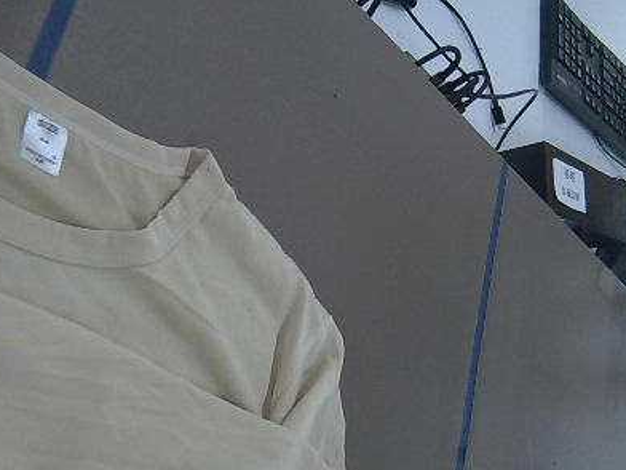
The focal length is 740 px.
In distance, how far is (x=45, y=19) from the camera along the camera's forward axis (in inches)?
14.01

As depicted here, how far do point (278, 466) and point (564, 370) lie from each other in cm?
40.9

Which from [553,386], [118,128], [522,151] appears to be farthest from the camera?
[522,151]

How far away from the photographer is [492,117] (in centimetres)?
88.4

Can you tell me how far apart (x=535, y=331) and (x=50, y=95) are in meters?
0.490

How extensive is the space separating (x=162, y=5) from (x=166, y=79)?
0.041 m

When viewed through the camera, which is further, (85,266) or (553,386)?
(553,386)

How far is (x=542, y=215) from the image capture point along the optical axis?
72.3 cm

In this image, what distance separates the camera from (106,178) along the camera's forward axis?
1.200 ft

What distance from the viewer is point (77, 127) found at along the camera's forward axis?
1.177 ft

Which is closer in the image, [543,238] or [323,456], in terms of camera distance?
[323,456]

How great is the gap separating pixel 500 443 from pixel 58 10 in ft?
1.529

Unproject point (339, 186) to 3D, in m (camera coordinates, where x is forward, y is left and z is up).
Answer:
(0.502, -0.017, 0.032)

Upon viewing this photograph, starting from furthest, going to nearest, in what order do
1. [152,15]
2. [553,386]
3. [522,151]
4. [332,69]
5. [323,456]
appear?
[522,151]
[553,386]
[332,69]
[323,456]
[152,15]

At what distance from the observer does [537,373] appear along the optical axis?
26.50 inches

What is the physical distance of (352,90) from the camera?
52.7 centimetres

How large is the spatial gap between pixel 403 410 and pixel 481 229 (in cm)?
18.9

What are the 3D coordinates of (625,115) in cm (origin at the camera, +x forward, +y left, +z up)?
(115.8, -47.2, 17.9)

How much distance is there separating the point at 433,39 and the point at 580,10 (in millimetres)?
506

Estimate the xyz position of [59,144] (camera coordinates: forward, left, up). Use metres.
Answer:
(0.350, 0.120, 0.043)

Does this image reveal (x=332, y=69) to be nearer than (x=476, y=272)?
Yes

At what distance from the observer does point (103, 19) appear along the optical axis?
0.380 m

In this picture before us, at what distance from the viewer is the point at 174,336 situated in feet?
1.249
